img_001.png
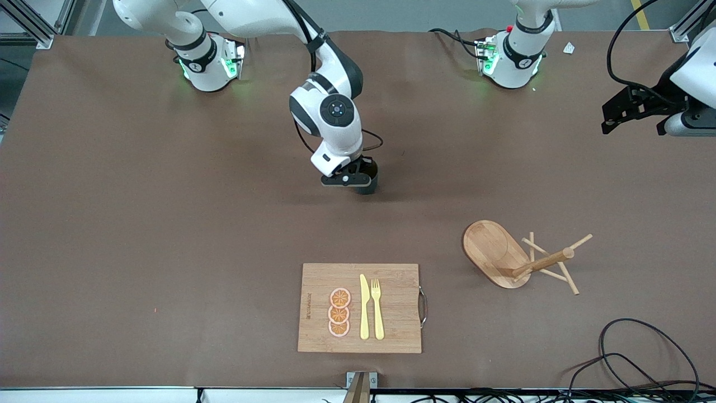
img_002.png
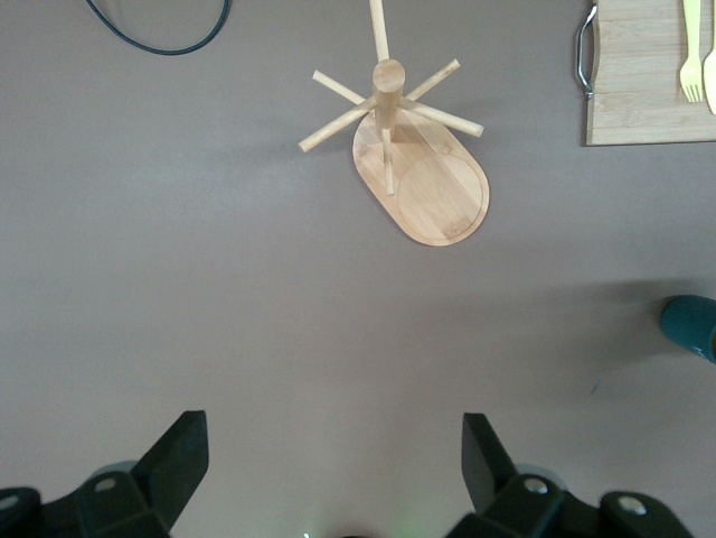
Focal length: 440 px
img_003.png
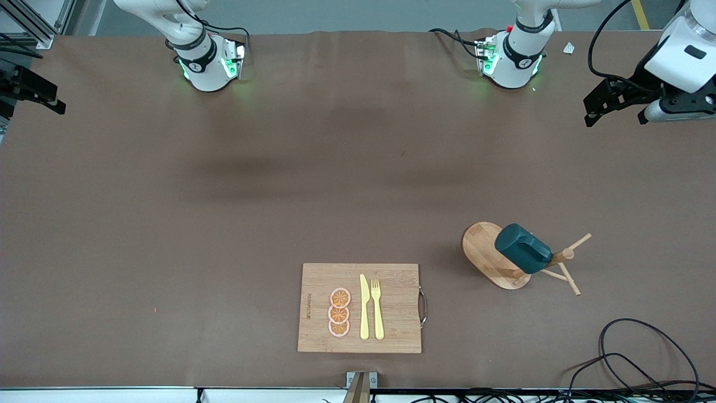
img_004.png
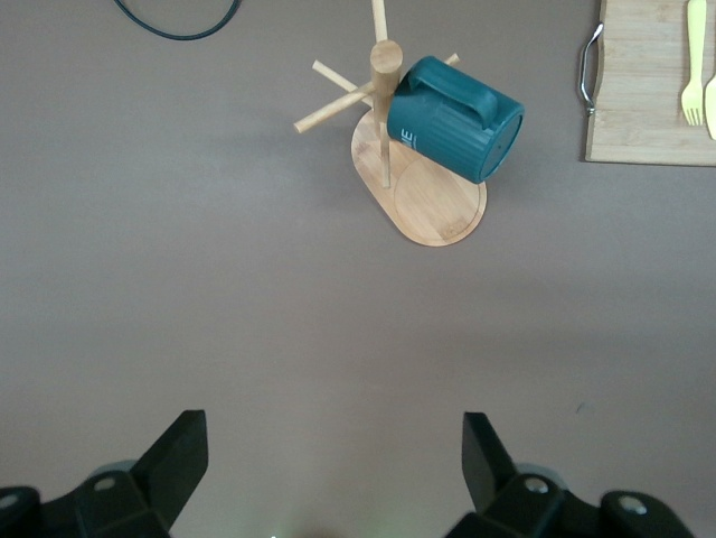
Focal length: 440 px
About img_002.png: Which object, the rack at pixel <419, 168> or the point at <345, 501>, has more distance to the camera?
The point at <345, 501>.
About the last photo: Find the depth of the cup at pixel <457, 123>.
0.356m.
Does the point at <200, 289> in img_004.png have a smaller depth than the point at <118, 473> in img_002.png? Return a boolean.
False
